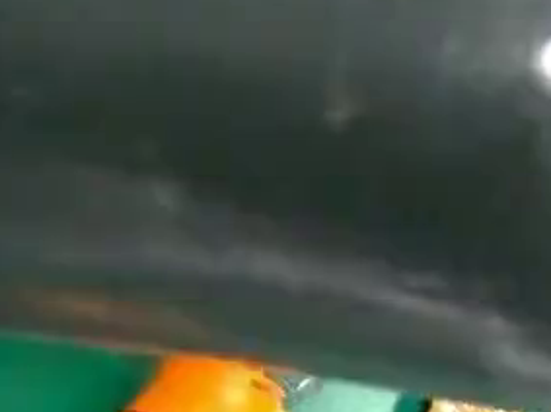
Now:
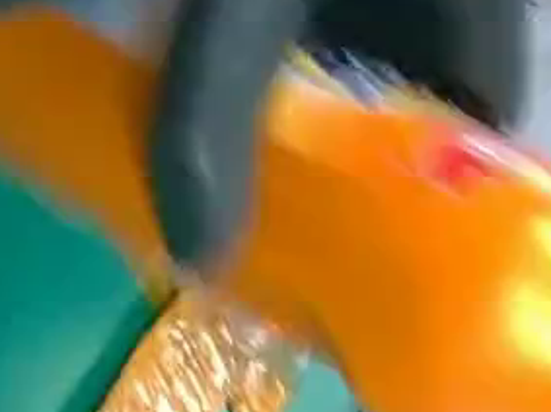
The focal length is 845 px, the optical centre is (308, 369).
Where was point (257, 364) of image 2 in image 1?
out of view
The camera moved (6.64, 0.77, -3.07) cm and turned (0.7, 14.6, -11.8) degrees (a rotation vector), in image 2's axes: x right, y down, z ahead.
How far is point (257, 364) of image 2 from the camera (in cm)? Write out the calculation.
Match in image 1: out of view, so can't triangulate
Depth ~ 71.8 cm
